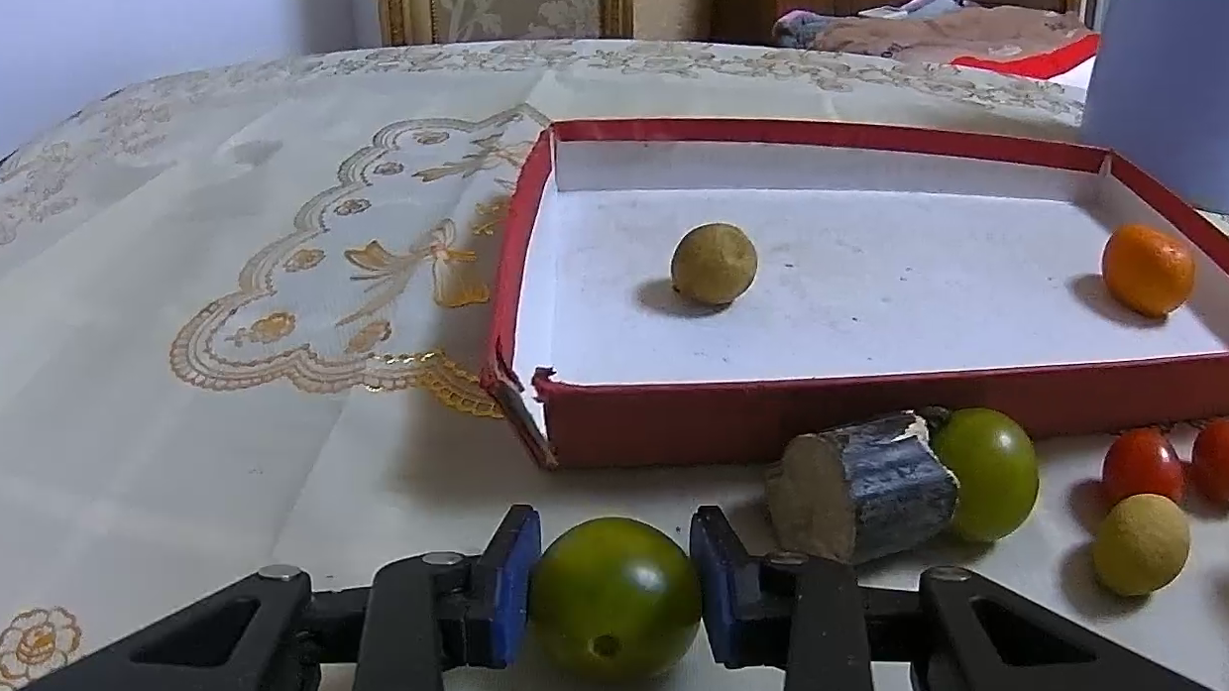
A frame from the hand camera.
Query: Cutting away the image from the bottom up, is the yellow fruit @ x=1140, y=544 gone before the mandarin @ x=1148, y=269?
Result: Yes.
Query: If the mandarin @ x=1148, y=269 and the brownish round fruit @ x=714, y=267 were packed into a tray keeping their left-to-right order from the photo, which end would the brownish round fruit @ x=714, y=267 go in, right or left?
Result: Left.
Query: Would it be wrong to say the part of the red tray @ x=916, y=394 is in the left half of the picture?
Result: Yes.
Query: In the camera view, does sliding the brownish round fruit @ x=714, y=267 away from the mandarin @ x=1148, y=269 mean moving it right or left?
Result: Left.
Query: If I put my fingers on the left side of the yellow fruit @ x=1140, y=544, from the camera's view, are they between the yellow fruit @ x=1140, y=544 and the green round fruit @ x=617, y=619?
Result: Yes.
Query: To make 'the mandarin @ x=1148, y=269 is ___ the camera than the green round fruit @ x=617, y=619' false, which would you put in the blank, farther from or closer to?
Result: Closer to.
